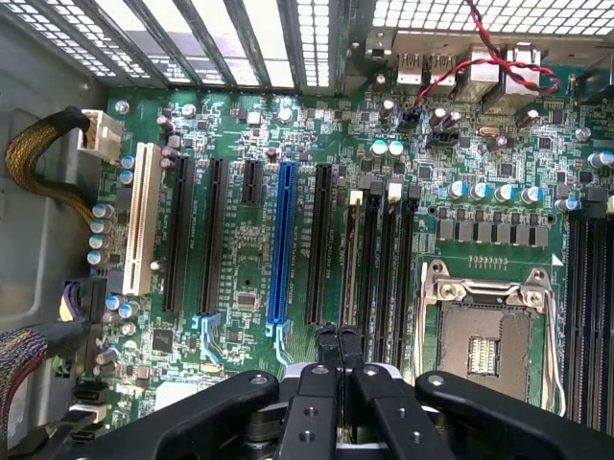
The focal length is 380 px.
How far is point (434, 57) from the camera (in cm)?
20.2
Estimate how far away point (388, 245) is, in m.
0.211
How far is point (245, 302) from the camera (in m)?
0.218
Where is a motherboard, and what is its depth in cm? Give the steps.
Pixel: (263, 219)
Endpoints: (88, 259), (581, 246)
Span in the image = sqrt((581 - 88)^2 + (259 - 246)^2) = 493 px
Real span ≈ 27.5 cm
Depth = focal length * real span / span in the image = 380 * 27.5 / 493 = 21.2 cm
